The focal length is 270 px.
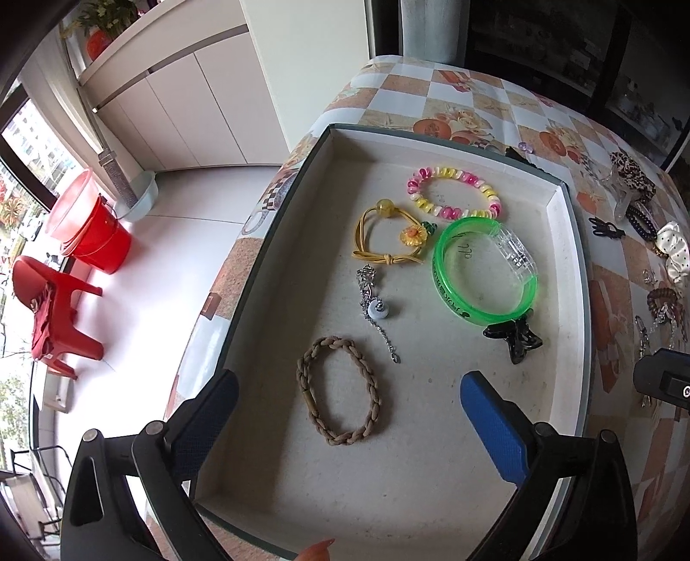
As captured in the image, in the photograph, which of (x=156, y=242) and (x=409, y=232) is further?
(x=156, y=242)

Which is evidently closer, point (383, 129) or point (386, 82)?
point (383, 129)

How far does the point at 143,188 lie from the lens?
1.020m

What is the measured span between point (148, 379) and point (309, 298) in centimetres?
97.6

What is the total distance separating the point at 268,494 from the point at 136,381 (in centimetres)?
101.3

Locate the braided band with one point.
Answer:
(339,391)

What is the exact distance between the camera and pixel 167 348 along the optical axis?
789 mm

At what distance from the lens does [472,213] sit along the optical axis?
169 mm

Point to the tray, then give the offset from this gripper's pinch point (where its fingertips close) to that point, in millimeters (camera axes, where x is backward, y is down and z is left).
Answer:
(565, 276), offset (-19, -48, -162)

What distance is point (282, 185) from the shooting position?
0.216 m

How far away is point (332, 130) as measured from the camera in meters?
0.191

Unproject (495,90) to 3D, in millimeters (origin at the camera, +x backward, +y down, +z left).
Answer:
(-279, -323, -234)

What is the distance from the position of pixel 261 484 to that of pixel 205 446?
8.6cm

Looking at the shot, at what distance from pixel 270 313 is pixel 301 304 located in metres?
0.021

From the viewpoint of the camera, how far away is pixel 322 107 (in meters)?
0.513

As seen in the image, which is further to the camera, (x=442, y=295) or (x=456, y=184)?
(x=456, y=184)

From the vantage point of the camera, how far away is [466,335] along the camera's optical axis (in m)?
0.151

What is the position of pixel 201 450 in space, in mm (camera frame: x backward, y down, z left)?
(-68, 52, 49)

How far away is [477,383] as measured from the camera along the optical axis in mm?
93
